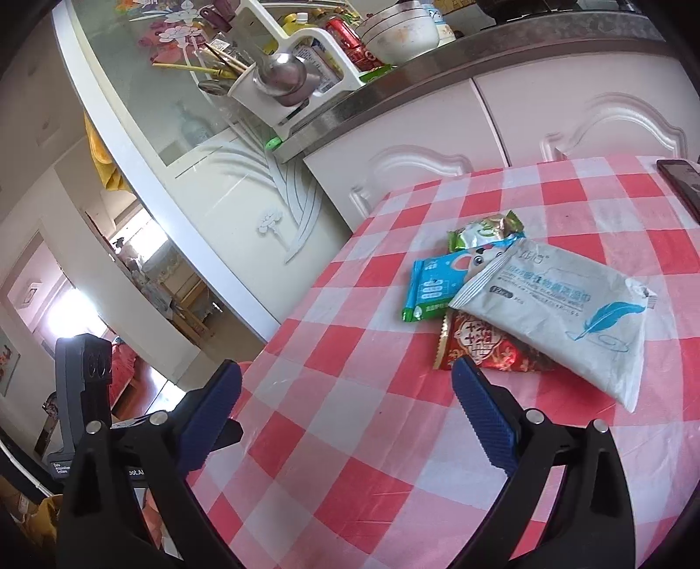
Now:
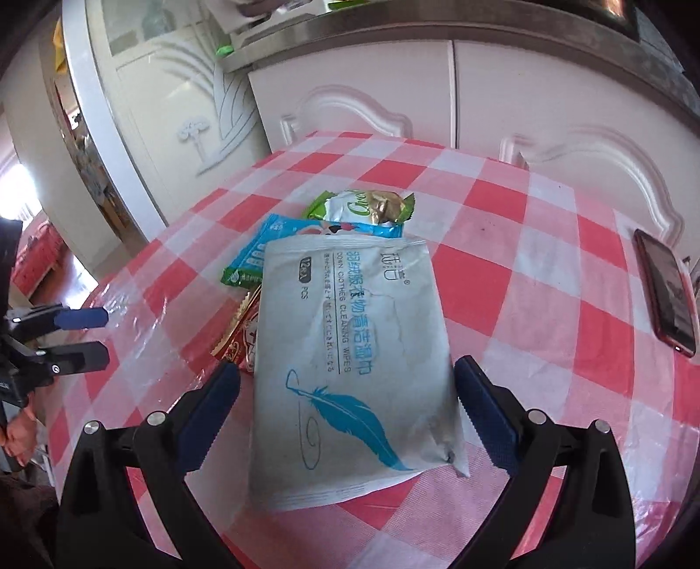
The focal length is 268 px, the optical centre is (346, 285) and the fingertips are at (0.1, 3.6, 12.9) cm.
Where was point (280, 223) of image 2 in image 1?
[432, 263]
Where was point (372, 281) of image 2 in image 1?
[536, 269]
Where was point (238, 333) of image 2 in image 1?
[452, 344]
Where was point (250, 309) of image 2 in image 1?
[454, 325]
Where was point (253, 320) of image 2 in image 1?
[462, 329]
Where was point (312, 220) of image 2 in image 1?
[458, 252]
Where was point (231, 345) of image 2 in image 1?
[451, 354]
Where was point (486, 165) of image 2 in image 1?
[540, 169]
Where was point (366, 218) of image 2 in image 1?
[494, 237]
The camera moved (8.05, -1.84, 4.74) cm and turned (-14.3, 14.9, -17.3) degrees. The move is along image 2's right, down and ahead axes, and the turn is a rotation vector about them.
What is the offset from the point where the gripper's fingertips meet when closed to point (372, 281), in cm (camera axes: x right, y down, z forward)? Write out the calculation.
In image 1: (536, 269)
Lens distortion: too large to triangulate
Depth ≈ 13.5 cm
Right of the camera = (x - centre x) * depth / focal length = (372 - 346) * 13.5 / 268 = 1.3 cm
Down from the camera = (y - centre y) * depth / focal length = (281 - 285) * 13.5 / 268 = -0.2 cm
From the fingertips = (right, down, depth) - fingertips = (1.3, -0.2, 13.5) - (0.1, 3.6, 12.9) = (1.2, -3.8, 0.6) cm
If I closed now, would that point be between the fingertips? no
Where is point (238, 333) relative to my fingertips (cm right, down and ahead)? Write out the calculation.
In image 1: (452, 344)
Lens distortion: too large to triangulate
Depth ≈ 14.5 cm
Right of the camera ≈ -6.3 cm
Down from the camera ≈ 2.8 cm
From the fingertips = (right, down, depth) - fingertips = (-6.3, 2.8, 14.5) - (0.1, 3.6, 12.9) = (-6.4, -0.8, 1.6) cm
If I closed now, would that point be between the fingertips? no
